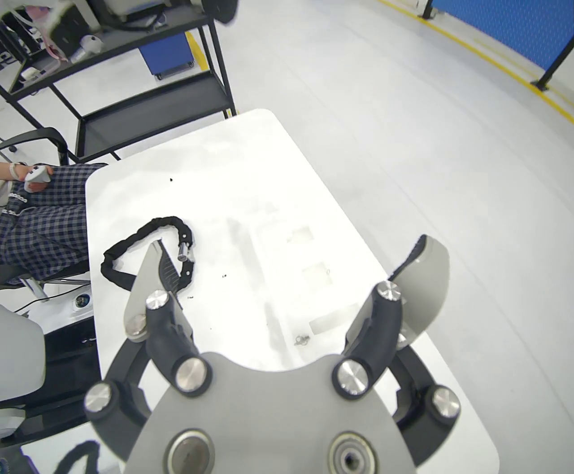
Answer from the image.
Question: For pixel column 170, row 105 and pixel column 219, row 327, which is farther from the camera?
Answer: Pixel column 170, row 105

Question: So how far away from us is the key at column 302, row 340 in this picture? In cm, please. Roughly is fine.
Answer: 37 cm

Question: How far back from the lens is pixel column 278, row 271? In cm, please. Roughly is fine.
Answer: 42 cm

